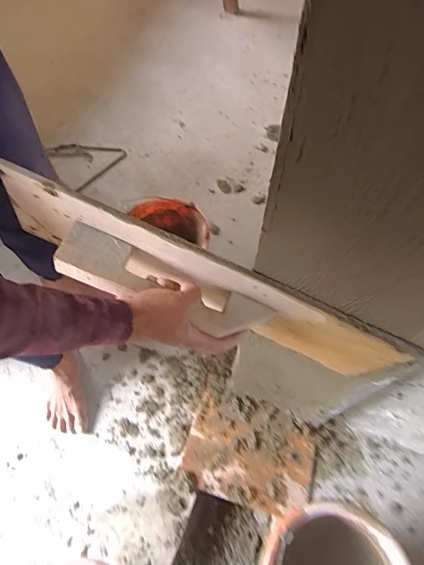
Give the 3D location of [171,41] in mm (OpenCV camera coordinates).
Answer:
(-172, -1013, 1610)

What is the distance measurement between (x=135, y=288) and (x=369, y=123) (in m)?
0.295

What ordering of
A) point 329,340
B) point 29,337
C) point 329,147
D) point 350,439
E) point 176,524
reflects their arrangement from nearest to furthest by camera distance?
point 329,147
point 29,337
point 329,340
point 176,524
point 350,439

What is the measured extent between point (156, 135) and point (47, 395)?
0.917m

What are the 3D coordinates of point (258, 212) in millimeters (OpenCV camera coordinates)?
(144, -221, 1235)

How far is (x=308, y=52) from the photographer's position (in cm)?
20.9

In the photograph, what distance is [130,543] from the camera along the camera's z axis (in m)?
0.840

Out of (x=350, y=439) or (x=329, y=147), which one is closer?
(x=329, y=147)

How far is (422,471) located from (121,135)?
4.310 feet

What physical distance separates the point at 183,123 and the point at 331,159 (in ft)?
4.081

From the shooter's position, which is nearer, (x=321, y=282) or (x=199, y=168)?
(x=321, y=282)

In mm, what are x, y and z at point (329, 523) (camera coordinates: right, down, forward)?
(242, 496, 850)

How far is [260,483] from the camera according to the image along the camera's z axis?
0.895 metres

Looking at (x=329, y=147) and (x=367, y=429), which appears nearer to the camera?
(x=329, y=147)

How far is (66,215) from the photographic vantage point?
457mm

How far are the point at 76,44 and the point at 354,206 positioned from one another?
1.794 metres

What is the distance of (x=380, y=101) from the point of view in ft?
0.702

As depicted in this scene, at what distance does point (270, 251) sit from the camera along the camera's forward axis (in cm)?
39.0

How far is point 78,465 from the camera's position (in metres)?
0.909

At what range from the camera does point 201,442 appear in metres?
0.924

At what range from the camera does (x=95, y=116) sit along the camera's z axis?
4.771ft

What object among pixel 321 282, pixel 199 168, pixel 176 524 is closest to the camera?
pixel 321 282

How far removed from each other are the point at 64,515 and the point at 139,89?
1.415m
